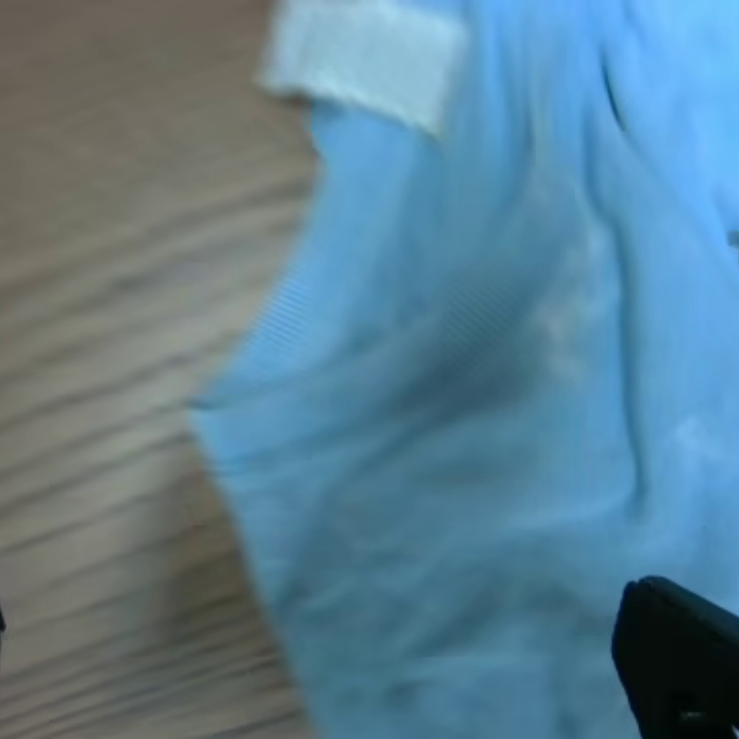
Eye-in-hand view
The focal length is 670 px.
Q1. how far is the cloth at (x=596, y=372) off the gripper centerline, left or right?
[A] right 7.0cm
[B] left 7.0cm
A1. [A] right 7.0cm

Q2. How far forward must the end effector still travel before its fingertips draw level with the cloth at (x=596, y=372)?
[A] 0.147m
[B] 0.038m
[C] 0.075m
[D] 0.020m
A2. [C] 0.075m

